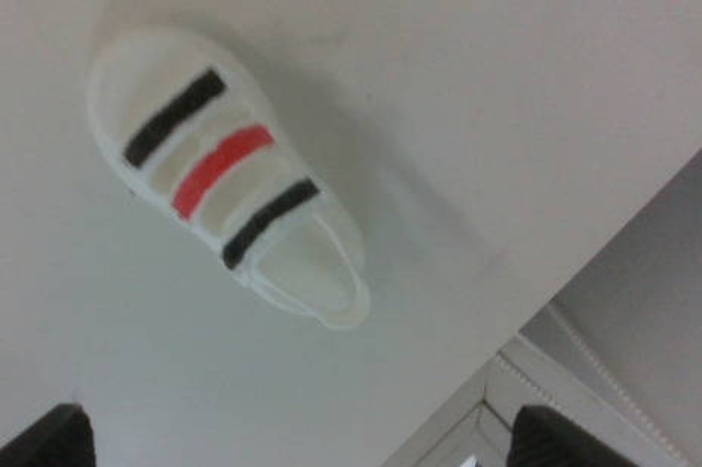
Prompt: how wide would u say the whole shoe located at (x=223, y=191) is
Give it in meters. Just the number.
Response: 0.047

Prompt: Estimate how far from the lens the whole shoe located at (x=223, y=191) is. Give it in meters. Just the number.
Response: 0.221

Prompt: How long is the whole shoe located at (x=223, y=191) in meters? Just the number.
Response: 0.133

